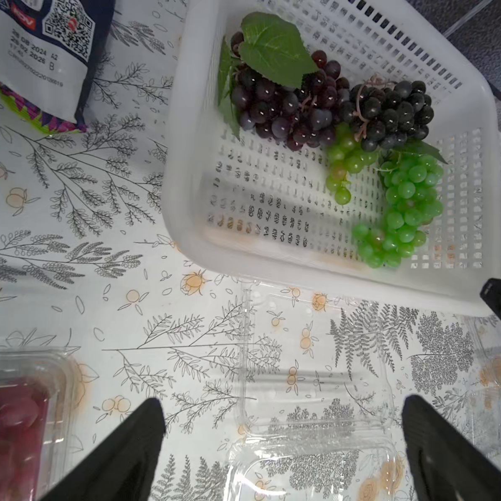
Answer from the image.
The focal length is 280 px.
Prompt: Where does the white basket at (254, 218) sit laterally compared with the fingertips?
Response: left 2.4 cm

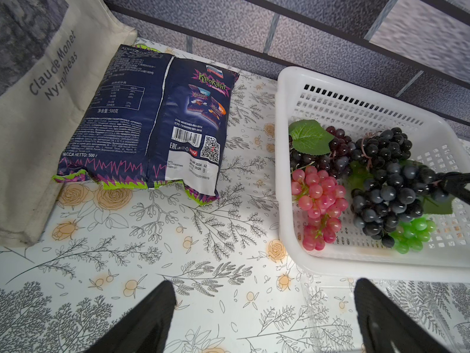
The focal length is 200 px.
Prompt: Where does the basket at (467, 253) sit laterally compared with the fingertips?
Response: right 31.8 cm

